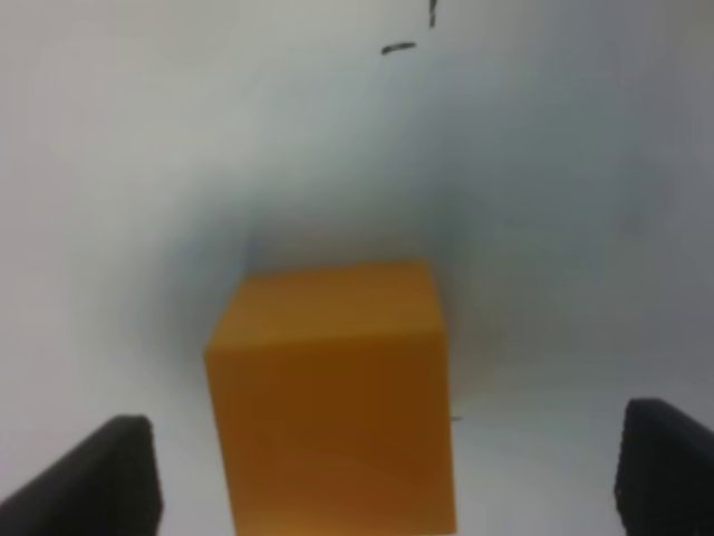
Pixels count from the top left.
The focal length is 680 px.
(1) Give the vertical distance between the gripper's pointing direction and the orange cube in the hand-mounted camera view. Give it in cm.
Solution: 0.9 up
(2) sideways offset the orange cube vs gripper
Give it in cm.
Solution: 0.6 to the left
